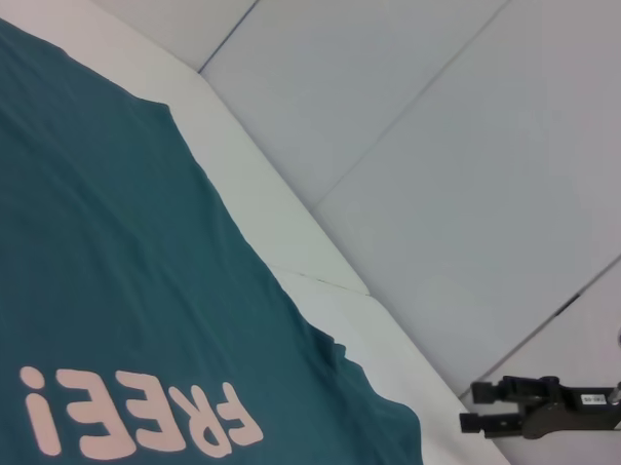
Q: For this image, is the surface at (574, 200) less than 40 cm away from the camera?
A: Nope.
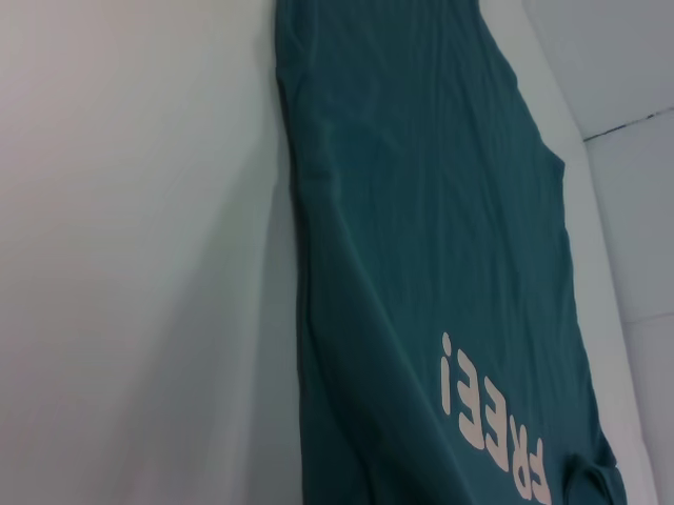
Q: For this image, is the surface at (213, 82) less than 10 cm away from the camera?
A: Nope.
